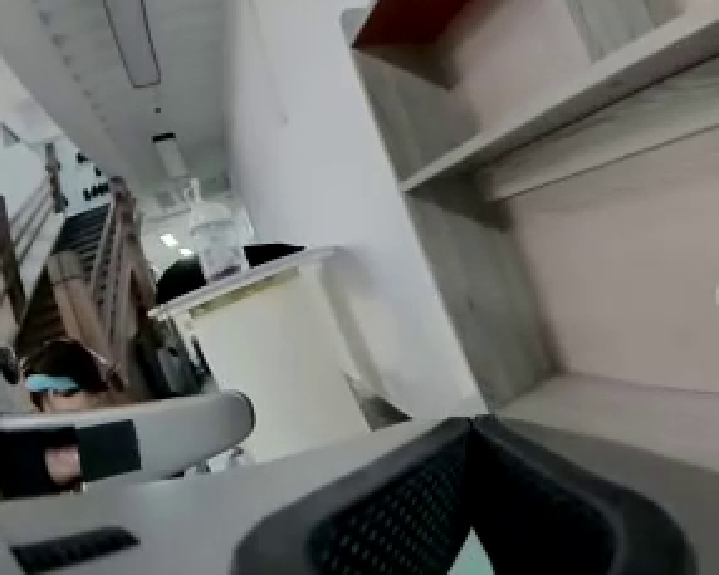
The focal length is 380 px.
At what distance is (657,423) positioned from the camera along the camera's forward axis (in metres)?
0.31

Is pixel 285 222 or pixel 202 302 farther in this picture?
pixel 285 222

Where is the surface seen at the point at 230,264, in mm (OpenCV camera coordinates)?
(-262, -42, 786)

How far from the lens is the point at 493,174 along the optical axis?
461mm

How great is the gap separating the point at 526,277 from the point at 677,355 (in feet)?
0.76

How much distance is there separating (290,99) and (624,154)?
123.5cm

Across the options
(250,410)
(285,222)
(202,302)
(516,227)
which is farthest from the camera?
(285,222)

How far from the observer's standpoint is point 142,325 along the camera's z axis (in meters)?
3.54

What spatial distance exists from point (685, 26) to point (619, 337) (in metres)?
0.37

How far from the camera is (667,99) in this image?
0.22 metres

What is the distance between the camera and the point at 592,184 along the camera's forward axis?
13.39 inches

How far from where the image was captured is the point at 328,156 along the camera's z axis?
110.6cm

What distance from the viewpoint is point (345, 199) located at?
109.3 centimetres

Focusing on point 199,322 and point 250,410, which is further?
point 199,322

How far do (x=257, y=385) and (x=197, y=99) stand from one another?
3285 mm

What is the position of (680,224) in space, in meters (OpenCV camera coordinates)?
(0.293, -0.052, 0.265)

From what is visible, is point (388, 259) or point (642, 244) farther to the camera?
point (388, 259)

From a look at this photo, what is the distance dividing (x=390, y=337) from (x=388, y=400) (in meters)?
0.46

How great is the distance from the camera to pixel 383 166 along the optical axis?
0.79 metres

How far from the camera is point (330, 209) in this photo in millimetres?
1260

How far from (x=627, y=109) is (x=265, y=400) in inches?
33.46

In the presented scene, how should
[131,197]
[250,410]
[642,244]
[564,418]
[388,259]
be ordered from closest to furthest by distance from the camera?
[250,410], [642,244], [564,418], [388,259], [131,197]

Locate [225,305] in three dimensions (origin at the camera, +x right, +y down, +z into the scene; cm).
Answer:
(-28.4, 3.9, 82.5)
